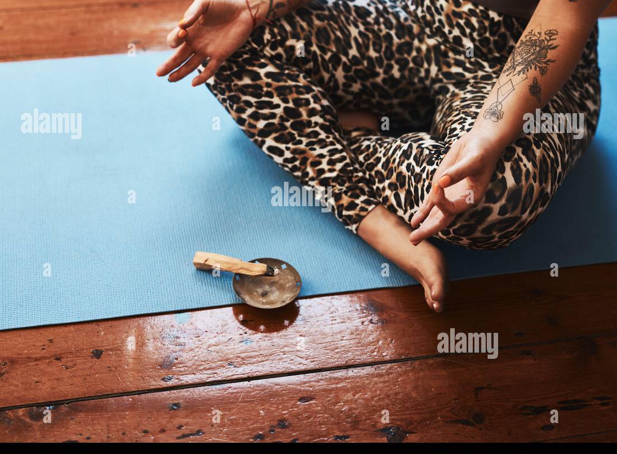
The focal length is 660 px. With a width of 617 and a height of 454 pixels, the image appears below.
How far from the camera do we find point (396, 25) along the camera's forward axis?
4.04ft

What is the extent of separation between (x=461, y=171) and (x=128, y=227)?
2.00ft

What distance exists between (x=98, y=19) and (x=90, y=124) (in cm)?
46

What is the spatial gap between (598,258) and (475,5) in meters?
0.50

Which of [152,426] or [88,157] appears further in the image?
[88,157]

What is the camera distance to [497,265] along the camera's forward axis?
1171 millimetres

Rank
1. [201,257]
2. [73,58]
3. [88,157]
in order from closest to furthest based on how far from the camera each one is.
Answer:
[201,257] < [88,157] < [73,58]

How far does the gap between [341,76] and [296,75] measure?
98mm

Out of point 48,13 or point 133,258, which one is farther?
point 48,13

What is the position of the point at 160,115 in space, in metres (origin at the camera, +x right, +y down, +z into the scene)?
(-0.32, -0.24, 1.41)

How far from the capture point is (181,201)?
1.23m

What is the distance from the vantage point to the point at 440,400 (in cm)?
98

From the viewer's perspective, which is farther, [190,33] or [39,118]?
[39,118]

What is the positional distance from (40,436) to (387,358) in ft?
1.69

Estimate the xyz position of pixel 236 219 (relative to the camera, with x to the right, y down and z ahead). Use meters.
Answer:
(-0.13, -0.01, 1.21)

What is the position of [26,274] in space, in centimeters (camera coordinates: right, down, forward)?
(-47, 8, 109)

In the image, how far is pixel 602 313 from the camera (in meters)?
1.11

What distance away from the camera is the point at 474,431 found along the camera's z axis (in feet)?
3.12

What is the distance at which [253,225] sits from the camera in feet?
3.94

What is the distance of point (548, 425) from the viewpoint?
96cm

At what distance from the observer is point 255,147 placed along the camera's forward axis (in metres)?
1.36

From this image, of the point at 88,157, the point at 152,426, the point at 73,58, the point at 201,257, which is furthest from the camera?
the point at 73,58

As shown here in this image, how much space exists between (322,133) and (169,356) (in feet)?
1.51
